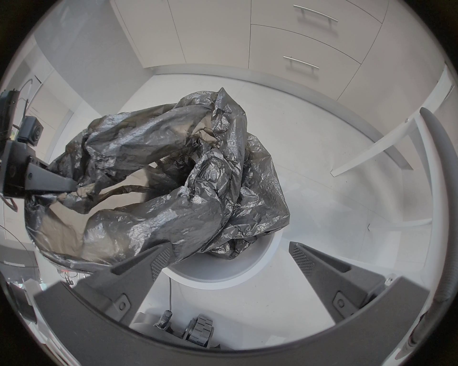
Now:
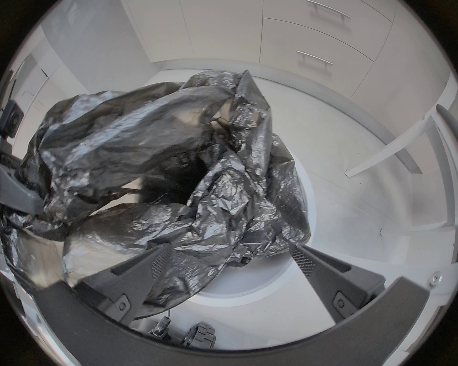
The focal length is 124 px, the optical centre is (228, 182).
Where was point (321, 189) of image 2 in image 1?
[307, 188]
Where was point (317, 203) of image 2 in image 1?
[303, 201]
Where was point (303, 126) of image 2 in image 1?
[289, 129]
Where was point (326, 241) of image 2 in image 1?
[312, 237]
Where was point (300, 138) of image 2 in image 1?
[287, 140]
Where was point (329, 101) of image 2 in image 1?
[317, 102]
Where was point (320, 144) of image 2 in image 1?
[306, 146]
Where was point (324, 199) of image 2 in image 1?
[310, 198]
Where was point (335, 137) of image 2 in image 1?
[322, 138]
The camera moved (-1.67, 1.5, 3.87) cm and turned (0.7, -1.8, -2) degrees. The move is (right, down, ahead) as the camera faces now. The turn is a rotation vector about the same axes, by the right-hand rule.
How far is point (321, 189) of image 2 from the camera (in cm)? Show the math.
In image 1: (307, 188)
Lens distortion: too large to triangulate
Depth ≈ 36.6 cm
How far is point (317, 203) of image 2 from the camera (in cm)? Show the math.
In image 1: (303, 201)
Lens distortion: too large to triangulate
Depth ≈ 35.4 cm
